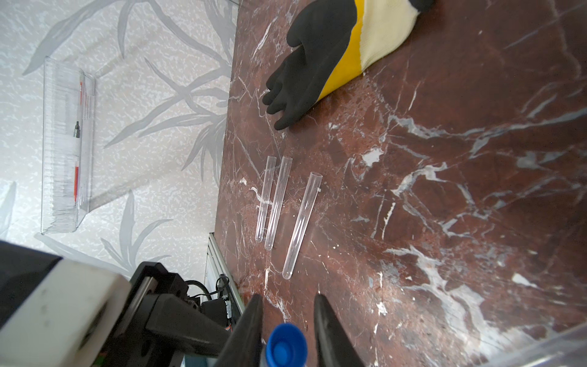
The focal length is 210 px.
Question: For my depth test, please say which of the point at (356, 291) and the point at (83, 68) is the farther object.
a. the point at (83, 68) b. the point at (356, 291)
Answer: a.

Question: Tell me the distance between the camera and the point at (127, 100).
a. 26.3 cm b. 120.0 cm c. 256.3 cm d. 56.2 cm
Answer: d.

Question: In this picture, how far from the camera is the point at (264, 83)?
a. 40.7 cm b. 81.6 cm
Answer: a.

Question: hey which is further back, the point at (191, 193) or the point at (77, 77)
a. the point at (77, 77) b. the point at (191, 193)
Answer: b.

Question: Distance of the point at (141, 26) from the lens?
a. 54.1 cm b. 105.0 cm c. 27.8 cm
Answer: a.

